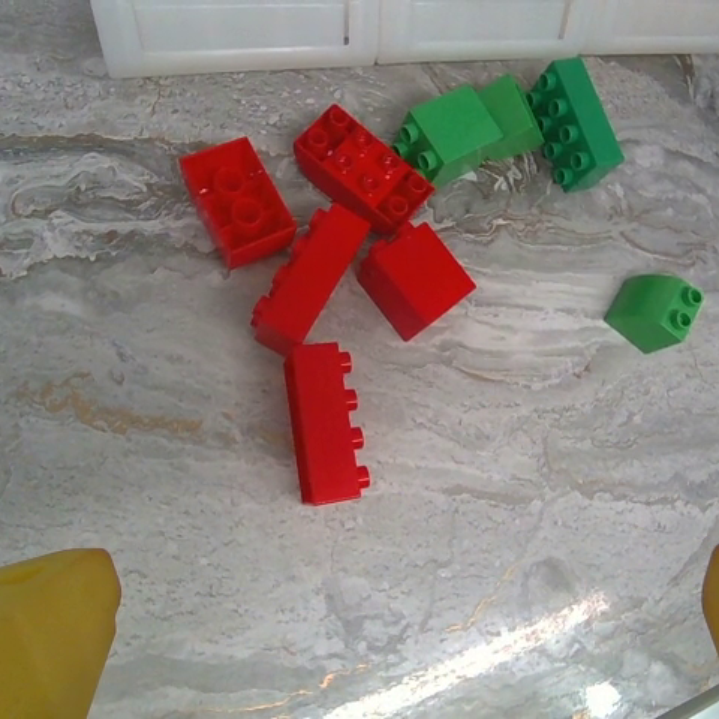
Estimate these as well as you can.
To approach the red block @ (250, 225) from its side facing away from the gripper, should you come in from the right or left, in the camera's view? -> left
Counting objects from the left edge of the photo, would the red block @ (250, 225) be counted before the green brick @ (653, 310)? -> yes
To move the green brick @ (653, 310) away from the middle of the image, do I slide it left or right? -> right
